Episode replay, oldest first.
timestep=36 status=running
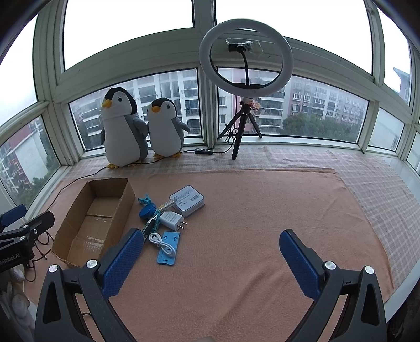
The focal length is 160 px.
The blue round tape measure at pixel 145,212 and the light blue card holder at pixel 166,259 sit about 5.0 in from each other.
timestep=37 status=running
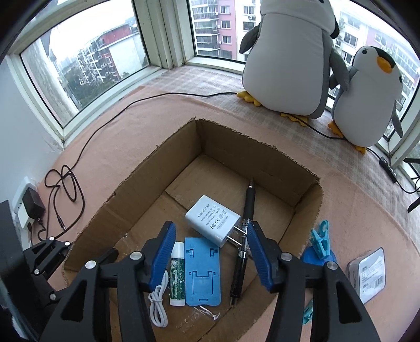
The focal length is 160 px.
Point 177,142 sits 7.3 in from the camera.
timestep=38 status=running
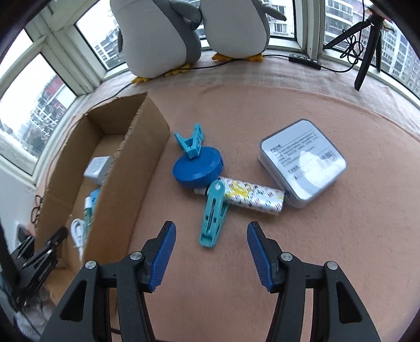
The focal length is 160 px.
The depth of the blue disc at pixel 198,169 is 5.7 in.
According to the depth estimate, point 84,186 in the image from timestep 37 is 9.1 in from the camera.
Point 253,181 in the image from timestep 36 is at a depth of 18.5 in.
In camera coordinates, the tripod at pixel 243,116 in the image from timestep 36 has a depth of 20.0 in.
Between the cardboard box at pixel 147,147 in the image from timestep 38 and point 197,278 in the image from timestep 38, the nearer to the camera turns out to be point 197,278 in the image from timestep 38.
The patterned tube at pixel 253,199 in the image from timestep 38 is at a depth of 5.1 in.
